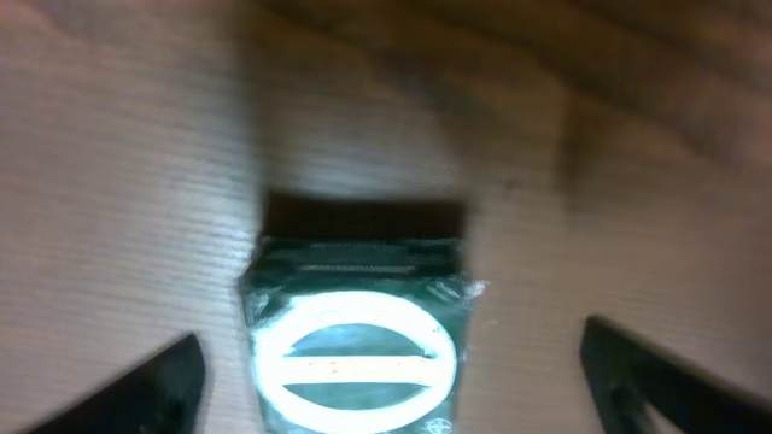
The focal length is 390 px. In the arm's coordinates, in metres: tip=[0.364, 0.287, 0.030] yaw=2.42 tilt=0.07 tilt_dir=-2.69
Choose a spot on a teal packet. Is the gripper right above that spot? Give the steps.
Teal packet: at (357, 306)
Where the gripper would land: (381, 335)
Gap right in the image ≈ -0.006 m
Gap up in the image ≈ 0.008 m
Image right, in the arm's axes = (cos(yaw), sin(yaw)) = (cos(2.42), sin(2.42)) = (-0.751, 0.661)
Image up, in the arm's axes = (-sin(yaw), cos(yaw)) = (-0.661, -0.751)
Move = gap right × image right + gap up × image up = -0.006 × (-0.751, 0.661) + 0.008 × (-0.661, -0.751) = (-0.001, -0.010) m
New position = tip + move = (0.364, 0.287) + (-0.001, -0.010) = (0.363, 0.277) m
Distance to move = √((-0.001)² + (-0.010)²) = 0.010 m
Lined up (within 0.02 m)? 0.010 < 0.02, so yes
